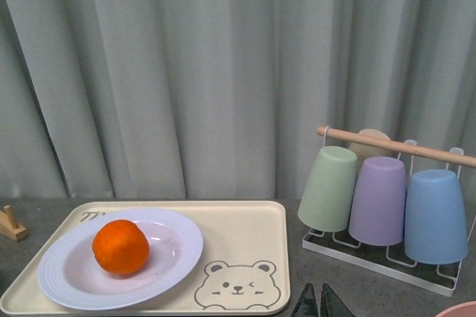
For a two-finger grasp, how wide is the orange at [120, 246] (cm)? Approximately 7.7 cm.
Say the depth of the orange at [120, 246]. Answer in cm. It's about 50.8 cm away.
